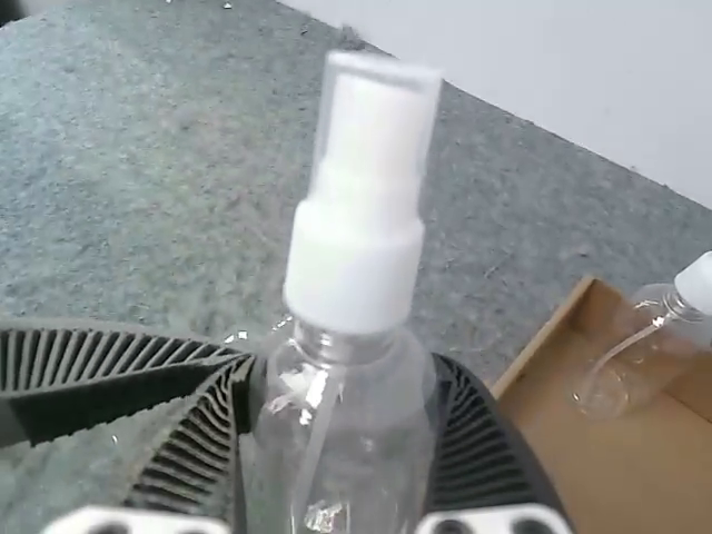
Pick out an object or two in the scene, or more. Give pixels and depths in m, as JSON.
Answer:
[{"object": "bottle", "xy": [334, 379], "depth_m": 0.106}, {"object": "box", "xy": [623, 467], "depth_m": 0.318}]

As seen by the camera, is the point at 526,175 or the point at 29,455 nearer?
the point at 29,455

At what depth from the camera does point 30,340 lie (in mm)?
127

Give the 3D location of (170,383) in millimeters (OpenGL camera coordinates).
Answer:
(-56, -33, -146)

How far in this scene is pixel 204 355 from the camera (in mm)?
149

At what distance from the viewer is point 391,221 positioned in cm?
8.7

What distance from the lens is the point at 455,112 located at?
1.783 feet

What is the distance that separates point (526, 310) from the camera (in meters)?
0.406

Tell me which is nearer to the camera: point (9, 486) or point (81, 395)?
point (81, 395)

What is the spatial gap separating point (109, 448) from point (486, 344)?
0.857 ft

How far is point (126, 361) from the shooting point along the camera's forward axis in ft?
0.449

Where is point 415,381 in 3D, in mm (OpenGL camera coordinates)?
(11, -25, -110)

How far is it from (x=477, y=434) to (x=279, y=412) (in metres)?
0.041

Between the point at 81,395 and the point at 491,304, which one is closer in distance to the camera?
the point at 81,395

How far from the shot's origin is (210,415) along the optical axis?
3.88 inches

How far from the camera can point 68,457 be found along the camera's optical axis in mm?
272

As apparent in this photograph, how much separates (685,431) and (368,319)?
337 millimetres

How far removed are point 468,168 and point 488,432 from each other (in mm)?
426
